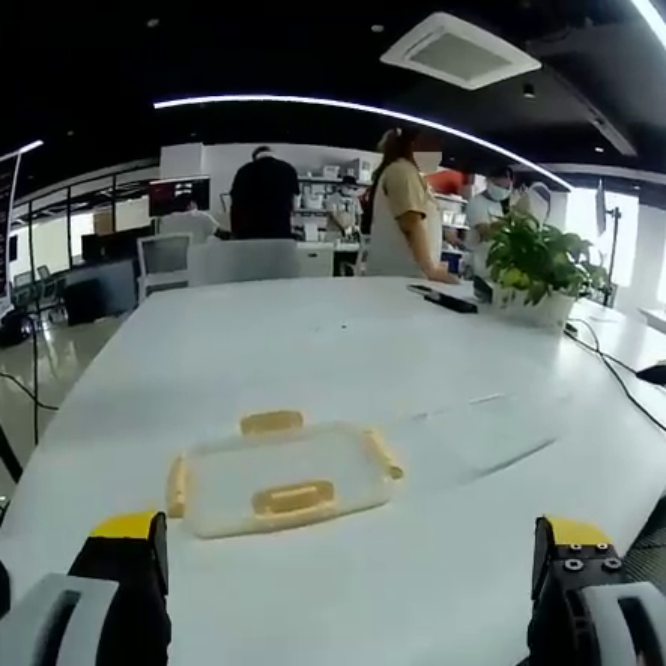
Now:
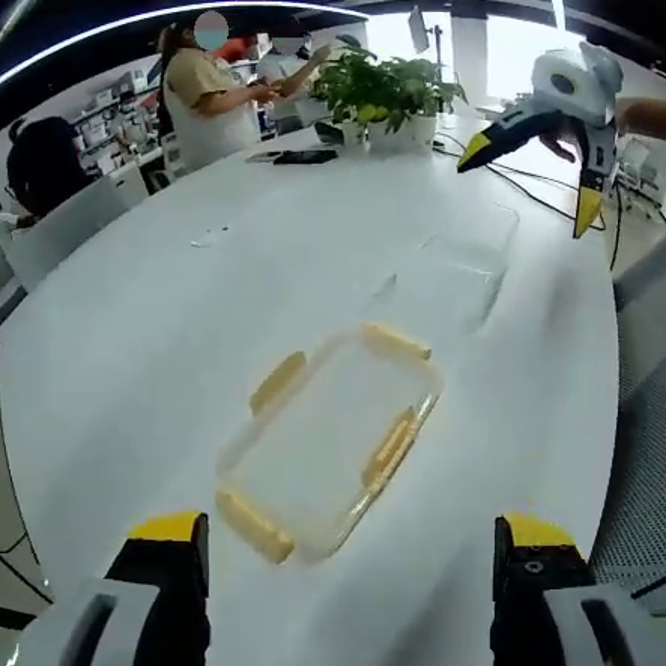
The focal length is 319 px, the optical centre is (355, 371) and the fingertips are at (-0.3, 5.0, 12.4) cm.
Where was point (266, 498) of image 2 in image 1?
[200, 480]
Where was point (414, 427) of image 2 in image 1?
[330, 507]
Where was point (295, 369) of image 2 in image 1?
[289, 423]
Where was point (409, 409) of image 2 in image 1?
[325, 483]
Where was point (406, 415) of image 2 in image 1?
[318, 485]
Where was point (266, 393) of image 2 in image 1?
[257, 424]
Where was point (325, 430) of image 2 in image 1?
[274, 472]
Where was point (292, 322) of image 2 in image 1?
[328, 402]
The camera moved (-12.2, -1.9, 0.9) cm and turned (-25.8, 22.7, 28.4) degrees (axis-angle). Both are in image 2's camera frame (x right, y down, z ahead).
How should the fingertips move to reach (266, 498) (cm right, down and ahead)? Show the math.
Same point in image 1: (200, 480)
Lens distortion: noticeable, but triangulation still works here
Without the rotation = (200, 480) rotated by (25.8, -22.7, -28.4) degrees = (89, 449)
Parallax in x = 89 - 266 = -177 px
Pixels from centre = 89 - 355 = -266 px
Depth = (focal length * move right - pixels from centre * move ahead) / parallax = (319 * (-12.2) - (-266) * 0.9) / (-177) = (-3891.8 - (-239.4)) / (-177) = -3652.4 / (-177) = 20.6 cm
Right of the camera ≈ -6.3 cm
Down from the camera ≈ 8.9 cm
From the fingertips = (right, down, depth) - fingertips = (-6.3, 8.9, 20.6) - (-0.3, 5.0, 12.4) = (-6.0, 3.9, 8.2) cm
Between the fingers? no
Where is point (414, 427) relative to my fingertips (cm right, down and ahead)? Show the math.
Same point in image 1: (330, 507)
Lens distortion: small
Without the rotation = (330, 507) rotated by (25.8, -22.7, -28.4) degrees = (239, 391)
Parallax in x = 239 - 414 = -175 px
Pixels from centre = 239 - 355 = -116 px
Depth = (focal length * move right - pixels from centre * move ahead) / parallax = (319 * (-12.2) - (-116) * 0.9) / (-175) = (-3891.8 - (-104.4)) / (-175) = -3787.4 / (-175) = 21.6 cm
Right of the camera = (x - centre x) * depth / focal length = (414 - 355) * 21.6 / 319 = 4.0 cm
Down from the camera = (y - centre y) * depth / focal length = (427 - 371) * 21.6 / 319 = 3.8 cm
From the fingertips = (right, down, depth) - fingertips = (4.0, 3.8, 21.6) - (-0.3, 5.0, 12.4) = (4.3, -1.2, 9.2) cm
Between the fingers? no
